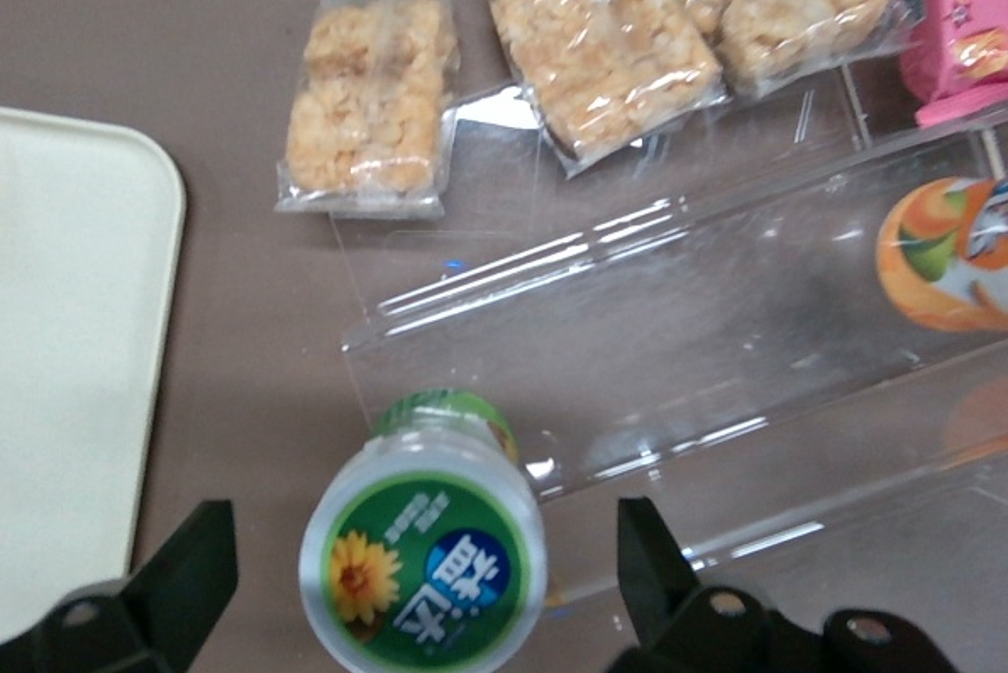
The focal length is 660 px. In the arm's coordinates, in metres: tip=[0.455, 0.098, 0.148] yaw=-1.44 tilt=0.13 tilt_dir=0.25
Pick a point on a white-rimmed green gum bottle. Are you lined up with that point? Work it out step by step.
White-rimmed green gum bottle: pixel (429, 560)
Where the gripper would land: (432, 505)
Gap right in the image ≈ 0.000 m
Gap up in the image ≈ -0.007 m
Image right, in the arm's axes = (cos(yaw), sin(yaw)) = (cos(-1.44), sin(-1.44)) = (0.130, -0.991)
Image up, in the arm's axes = (-sin(yaw), cos(yaw)) = (0.991, 0.130)
Move = gap right · image right + gap up · image up = 0.000 · (0.130, -0.991) + (-0.007) · (0.991, 0.130) = (-0.007, -0.001) m
Goal = tip + move = (0.455, 0.098) + (-0.007, -0.001) = (0.448, 0.097) m
Length of the move = √((-0.007)² + (-0.001)²) = 0.007 m
Lined up (within 0.02 m)? 0.007 < 0.02, so yes
